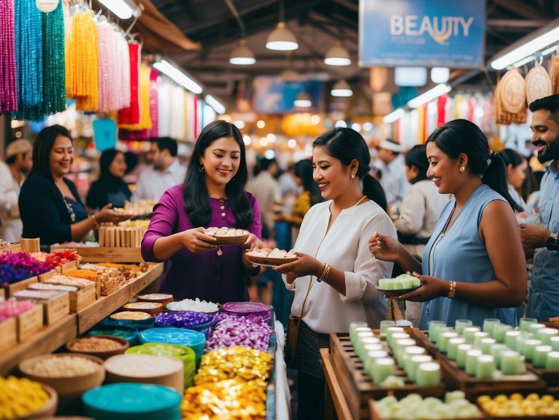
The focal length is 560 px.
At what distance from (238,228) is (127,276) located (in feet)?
2.78

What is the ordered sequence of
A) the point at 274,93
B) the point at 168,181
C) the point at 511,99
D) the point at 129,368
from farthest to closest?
the point at 274,93, the point at 168,181, the point at 511,99, the point at 129,368

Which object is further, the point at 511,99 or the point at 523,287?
the point at 511,99

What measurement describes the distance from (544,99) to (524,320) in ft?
4.86

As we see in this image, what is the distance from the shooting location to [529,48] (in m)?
4.70

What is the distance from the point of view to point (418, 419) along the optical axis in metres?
1.78

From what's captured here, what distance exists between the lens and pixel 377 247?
286cm

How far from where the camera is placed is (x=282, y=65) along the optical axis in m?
18.2

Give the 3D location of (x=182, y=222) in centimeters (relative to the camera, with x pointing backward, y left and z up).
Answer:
(-342, 59, -8)

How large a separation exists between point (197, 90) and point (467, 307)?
6.31 metres

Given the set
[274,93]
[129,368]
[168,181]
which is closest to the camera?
[129,368]

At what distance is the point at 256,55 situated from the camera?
1706 centimetres

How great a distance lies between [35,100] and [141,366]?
1.98 m

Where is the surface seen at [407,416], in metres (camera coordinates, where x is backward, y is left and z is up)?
(-1.79, -0.41, -0.66)

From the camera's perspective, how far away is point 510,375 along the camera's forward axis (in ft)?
6.70

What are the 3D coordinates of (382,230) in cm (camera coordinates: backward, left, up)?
(-297, -55, -11)

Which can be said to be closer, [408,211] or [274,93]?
[408,211]

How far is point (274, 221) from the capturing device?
318 inches

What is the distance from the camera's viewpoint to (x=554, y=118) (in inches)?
132

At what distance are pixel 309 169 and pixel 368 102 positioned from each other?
12.5m

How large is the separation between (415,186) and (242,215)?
2895 millimetres

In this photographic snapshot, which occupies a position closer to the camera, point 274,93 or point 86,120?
point 86,120

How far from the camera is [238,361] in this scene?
257 cm
